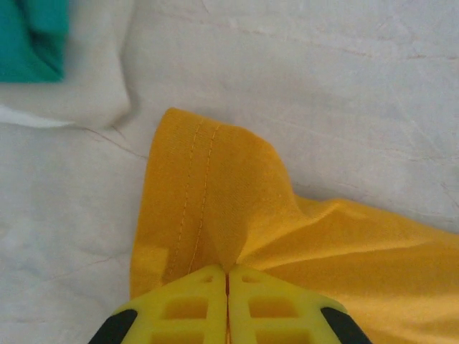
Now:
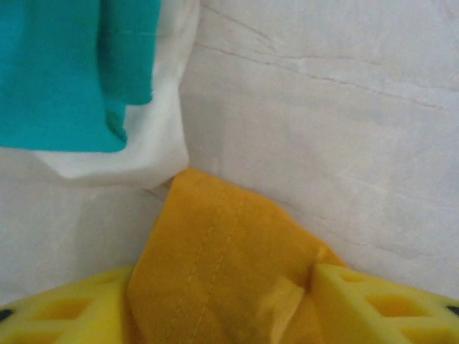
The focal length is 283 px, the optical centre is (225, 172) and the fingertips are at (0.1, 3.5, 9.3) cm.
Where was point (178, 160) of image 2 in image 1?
[119, 102]
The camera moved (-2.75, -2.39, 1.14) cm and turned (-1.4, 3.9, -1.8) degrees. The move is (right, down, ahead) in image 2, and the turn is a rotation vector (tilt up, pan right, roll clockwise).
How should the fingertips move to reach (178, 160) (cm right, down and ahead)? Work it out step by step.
In image 1: (119, 102)
Lens distortion: small
Corrected for the turn = (119, 102) rotated by (1.4, -3.9, 1.8) degrees = (98, 89)
Parallax in x = 98 - 178 = -80 px
Pixels from centre = 98 - 225 = -127 px
Depth = (focal length * move right - pixels from centre * move ahead) / parallax = (283 * (-2.75) - (-127) * 1.14) / (-80) = (-778.25 - (-144.78)) / (-80) = -633.47 / (-80) = 7.9 cm
Right of the camera = (x - centre x) * depth / focal length = (178 - 225) * 7.9 / 283 = -1.3 cm
Down from the camera = (y - centre y) * depth / focal length = (160 - 172) * 7.9 / 283 = -0.3 cm
From the fingertips = (right, down, depth) - fingertips = (-1.3, -0.3, 7.9) - (0.1, 3.5, 9.3) = (-1.4, -3.8, -1.4) cm
Is that point where the fingertips would close? no
